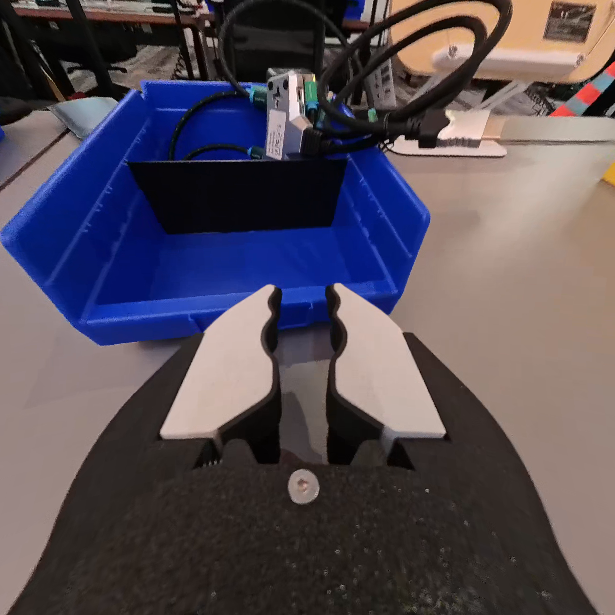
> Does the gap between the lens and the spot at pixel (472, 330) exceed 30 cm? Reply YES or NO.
NO.
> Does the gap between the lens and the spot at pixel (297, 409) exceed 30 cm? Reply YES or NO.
NO.
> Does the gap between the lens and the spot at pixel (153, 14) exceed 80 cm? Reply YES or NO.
YES.
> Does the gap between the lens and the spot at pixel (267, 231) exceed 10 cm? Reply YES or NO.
YES.
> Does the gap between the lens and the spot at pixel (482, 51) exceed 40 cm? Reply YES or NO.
NO.
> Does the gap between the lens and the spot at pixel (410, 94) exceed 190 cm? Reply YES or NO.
YES.
